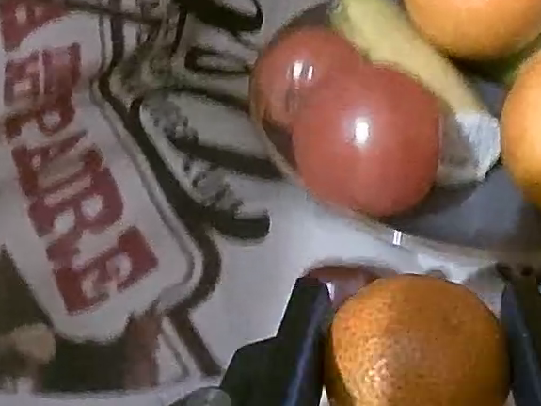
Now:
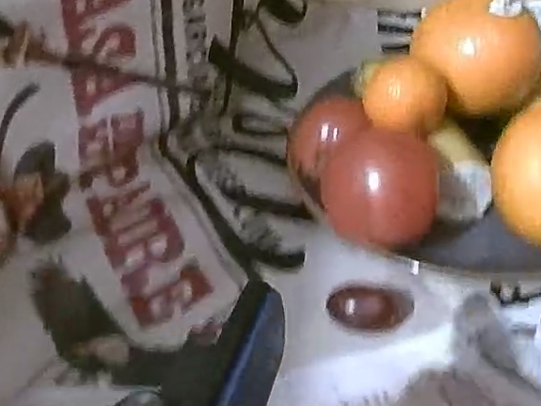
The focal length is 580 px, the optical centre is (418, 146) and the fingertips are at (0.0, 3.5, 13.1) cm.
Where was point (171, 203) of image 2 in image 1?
[110, 154]
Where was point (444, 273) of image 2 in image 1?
[440, 249]
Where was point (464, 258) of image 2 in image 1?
[465, 230]
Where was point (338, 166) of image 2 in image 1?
[314, 113]
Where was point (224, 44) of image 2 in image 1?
out of view
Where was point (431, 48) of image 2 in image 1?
out of view
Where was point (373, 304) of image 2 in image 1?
[357, 287]
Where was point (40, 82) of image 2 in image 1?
out of view
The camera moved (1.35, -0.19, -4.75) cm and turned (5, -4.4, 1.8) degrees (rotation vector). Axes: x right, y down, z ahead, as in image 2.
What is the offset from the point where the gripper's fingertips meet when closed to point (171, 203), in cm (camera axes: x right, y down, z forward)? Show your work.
Same point in image 1: (110, 154)
Lens distortion: too large to triangulate
Estimated depth ≈ 26.7 cm
Right of the camera ≈ -12.2 cm
Down from the camera ≈ 2.8 cm
From the fingertips = (right, down, depth) - fingertips = (-12.2, 2.8, 26.7) - (0.0, 3.5, 13.1) = (-12.2, -0.7, 13.6) cm
Between the fingers? no
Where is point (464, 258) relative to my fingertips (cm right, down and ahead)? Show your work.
Same point in image 1: (465, 230)
Lens distortion: small
Without the rotation = (465, 230) rotated by (-5, 4.4, -1.8) degrees = (515, 281)
Shift in x = 515 - 464 = 51 px
Pixels from centre = 515 - 418 = 97 px
Depth = (focal length · move right - pixels from centre · move ahead) / shift = (580 · 1.35 - 97 · (-4.75)) / 51 = (783 - (-460.75)) / 51 = 1243.75 / 51 = 24.4 cm
Right of the camera = (x - centre x) · depth / focal length = (464 - 418) · 24.4 / 580 = 1.9 cm
Down from the camera = (y - centre y) · depth / focal length = (258 - 146) · 24.4 / 580 = 4.7 cm
From the fingertips = (right, down, depth) - fingertips = (1.9, 4.7, 24.4) - (0.0, 3.5, 13.1) = (1.9, 1.2, 11.3) cm
Between the fingers? no
